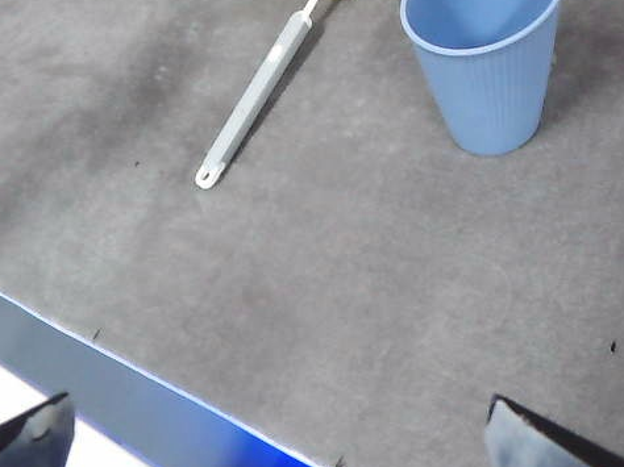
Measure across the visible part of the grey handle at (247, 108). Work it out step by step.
Physical size ≈ 16.1 cm
Edge pixels: (200, 187), (304, 15)
Size in pixels = sqrt((304 - 200)^2 + (187 - 15)^2) = 201 px
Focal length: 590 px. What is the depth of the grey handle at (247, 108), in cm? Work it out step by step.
Distance = focal length * physical size / size in pixels = 590 * 16.1 / 201 = 47.3 cm
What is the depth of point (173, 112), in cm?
52.7
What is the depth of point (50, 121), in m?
0.590
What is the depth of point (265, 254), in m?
0.427
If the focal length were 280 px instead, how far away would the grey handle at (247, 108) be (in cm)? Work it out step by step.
Distance = focal length * physical size / size in pixels = 280 * 16.1 / 201 = 22.4 cm
